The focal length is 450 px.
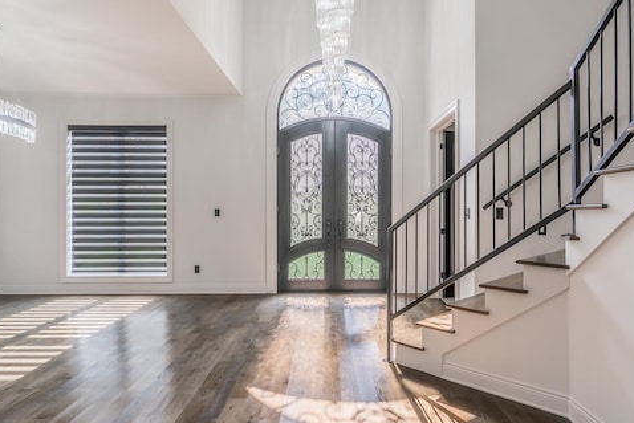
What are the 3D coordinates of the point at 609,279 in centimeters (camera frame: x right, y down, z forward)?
(149, 34, 219)

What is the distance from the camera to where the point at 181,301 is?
19.5ft

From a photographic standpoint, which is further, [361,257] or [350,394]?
[361,257]

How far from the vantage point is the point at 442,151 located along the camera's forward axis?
18.5ft

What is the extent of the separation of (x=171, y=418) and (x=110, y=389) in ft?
2.33

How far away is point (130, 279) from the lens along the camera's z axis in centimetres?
645

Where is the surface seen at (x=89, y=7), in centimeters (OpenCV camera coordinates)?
(-178, -161, 365)

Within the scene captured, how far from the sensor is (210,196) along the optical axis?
6.35 m

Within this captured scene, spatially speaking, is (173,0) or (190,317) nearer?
(173,0)

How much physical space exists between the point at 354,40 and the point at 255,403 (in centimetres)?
497

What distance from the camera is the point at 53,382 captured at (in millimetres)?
3335

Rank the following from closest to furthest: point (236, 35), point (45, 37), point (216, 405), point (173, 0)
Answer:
point (216, 405), point (173, 0), point (45, 37), point (236, 35)

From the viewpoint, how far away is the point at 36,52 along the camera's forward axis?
4.80m

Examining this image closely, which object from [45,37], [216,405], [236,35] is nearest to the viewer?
[216,405]

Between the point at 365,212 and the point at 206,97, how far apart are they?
271 cm

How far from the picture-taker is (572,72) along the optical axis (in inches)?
102

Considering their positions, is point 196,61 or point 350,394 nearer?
point 350,394

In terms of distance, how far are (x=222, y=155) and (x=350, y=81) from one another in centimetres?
208

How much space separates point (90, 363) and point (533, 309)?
10.8ft

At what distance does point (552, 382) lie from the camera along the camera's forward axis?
2.61m

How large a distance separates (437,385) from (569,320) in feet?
3.29

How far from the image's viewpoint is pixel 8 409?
2.93 metres

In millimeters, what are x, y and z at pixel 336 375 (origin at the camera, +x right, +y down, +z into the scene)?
(147, 1184, 3288)
